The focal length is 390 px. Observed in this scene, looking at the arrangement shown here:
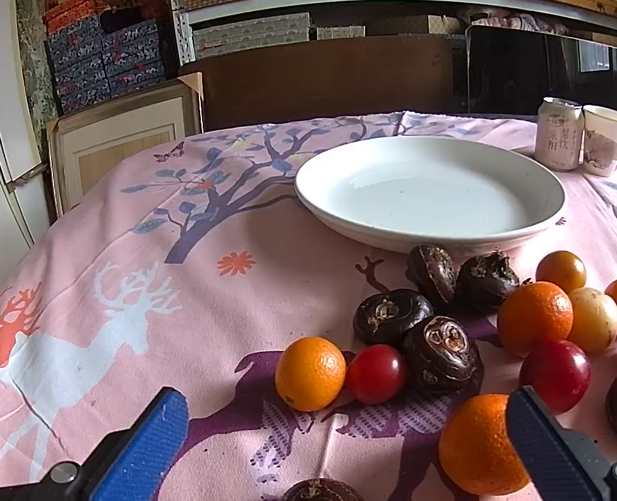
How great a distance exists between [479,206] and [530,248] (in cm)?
7.4

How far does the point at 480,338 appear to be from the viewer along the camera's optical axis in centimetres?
21.4

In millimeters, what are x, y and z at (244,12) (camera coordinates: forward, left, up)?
(1111, 230, 791)

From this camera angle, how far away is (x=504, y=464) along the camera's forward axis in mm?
113

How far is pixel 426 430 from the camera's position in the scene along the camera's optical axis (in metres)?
0.17

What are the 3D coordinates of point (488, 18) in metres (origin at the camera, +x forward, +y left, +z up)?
(1.087, -0.603, 0.839)

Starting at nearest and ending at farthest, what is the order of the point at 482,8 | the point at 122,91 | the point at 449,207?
the point at 449,207, the point at 482,8, the point at 122,91

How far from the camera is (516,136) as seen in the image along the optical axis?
54.3 centimetres

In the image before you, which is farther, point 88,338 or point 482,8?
point 482,8

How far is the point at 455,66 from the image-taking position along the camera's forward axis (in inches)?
43.39

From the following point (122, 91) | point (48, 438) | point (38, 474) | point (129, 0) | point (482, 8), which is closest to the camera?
point (38, 474)

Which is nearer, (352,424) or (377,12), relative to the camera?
(352,424)

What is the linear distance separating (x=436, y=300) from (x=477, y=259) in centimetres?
3.8

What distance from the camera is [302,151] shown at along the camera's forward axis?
21.66 inches

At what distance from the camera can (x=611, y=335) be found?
17.3 cm

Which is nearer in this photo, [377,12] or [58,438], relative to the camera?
[58,438]

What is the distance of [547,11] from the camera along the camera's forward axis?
992 millimetres

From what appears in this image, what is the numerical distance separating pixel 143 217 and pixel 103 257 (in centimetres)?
8.3

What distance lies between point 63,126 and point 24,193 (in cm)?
28.7

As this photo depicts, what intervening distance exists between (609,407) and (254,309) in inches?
9.00

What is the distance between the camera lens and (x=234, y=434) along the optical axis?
0.590 ft

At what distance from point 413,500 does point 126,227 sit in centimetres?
38.0

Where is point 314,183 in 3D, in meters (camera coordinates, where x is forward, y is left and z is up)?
(0.376, -0.005, 0.065)
